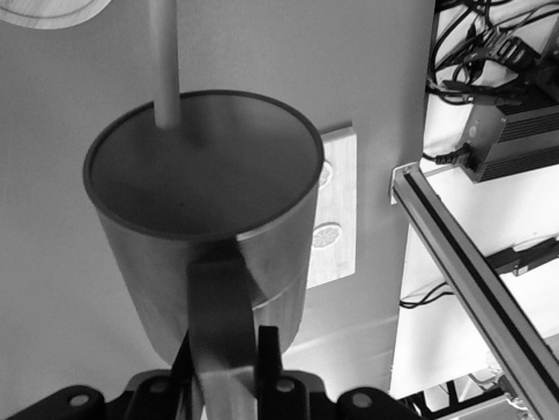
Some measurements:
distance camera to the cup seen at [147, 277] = 13.8 cm
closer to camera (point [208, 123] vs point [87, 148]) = point [208, 123]
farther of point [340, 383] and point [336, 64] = point [340, 383]
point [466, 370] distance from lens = 157.9 cm
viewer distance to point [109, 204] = 15.4 cm
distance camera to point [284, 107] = 16.8 cm
